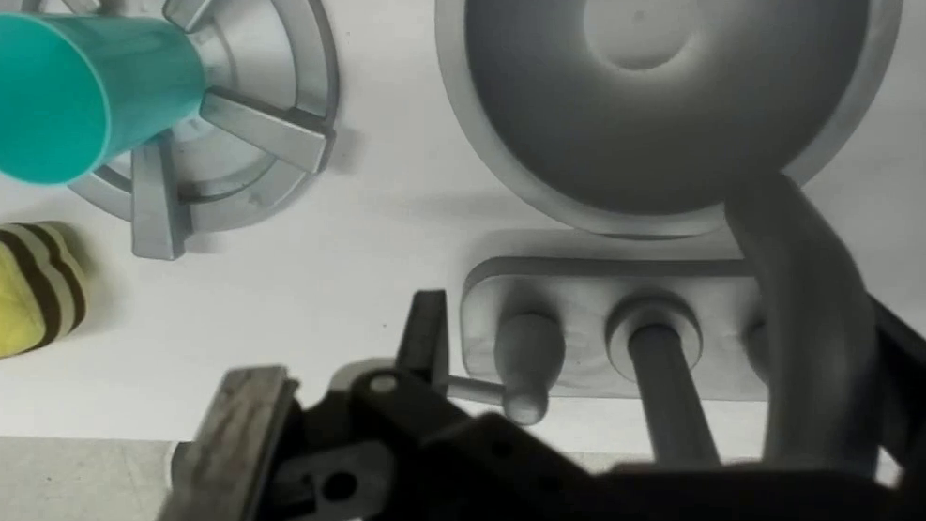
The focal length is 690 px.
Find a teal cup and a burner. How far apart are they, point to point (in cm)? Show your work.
Teal cup: pixel (140, 73), depth ≈ 22.3 cm
Burner: pixel (316, 59), depth ≈ 25.9 cm
Difference in the image plane ≈ 4.9 cm
Depth difference = 25.9 - 22.3 = 3.6 cm
Distance = √(difference in the image plane² + depth difference²) = √(4.9² + 3.6²) = 6.1 cm
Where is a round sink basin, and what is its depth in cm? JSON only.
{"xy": [459, 65], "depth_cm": 25.1}
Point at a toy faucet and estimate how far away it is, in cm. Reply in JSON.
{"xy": [672, 390], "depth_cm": 23.1}
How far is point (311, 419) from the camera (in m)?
0.114
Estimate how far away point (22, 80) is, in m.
0.219
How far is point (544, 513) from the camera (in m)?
0.082
